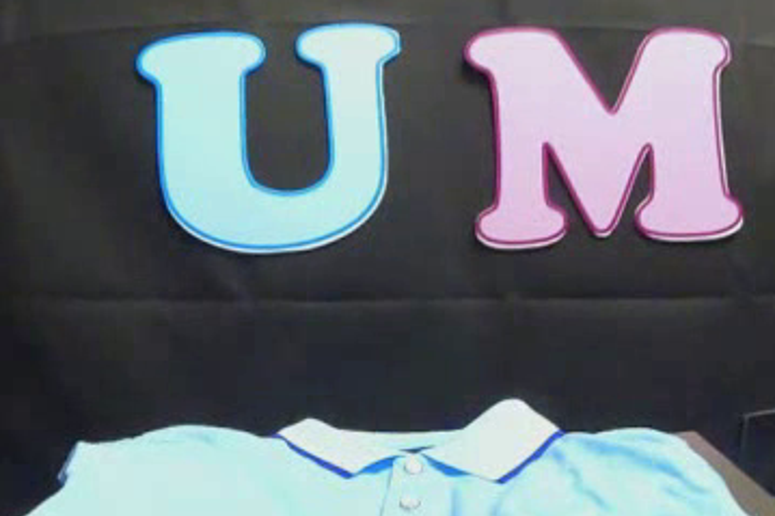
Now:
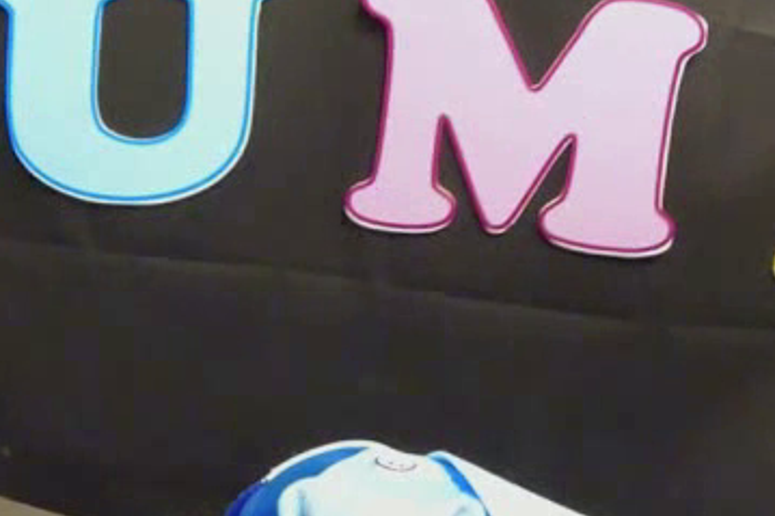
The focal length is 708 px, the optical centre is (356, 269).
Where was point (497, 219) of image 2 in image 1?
[602, 224]
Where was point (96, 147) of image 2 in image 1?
[250, 203]
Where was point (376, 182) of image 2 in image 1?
[500, 207]
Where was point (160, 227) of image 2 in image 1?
[309, 272]
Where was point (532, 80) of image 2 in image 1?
[609, 105]
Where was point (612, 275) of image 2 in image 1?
[701, 260]
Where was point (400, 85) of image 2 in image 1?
[508, 123]
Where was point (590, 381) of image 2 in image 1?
[704, 351]
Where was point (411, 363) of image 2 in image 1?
[555, 360]
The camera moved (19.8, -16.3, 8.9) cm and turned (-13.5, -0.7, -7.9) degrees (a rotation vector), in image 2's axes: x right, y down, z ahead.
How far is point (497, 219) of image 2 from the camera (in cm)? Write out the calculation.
Match in image 1: (602, 224)
Lens distortion: too large to triangulate
Depth ≈ 73.6 cm
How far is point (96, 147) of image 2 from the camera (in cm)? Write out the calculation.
Match in image 1: (250, 203)
Lens distortion: too large to triangulate
Depth ≈ 73.6 cm
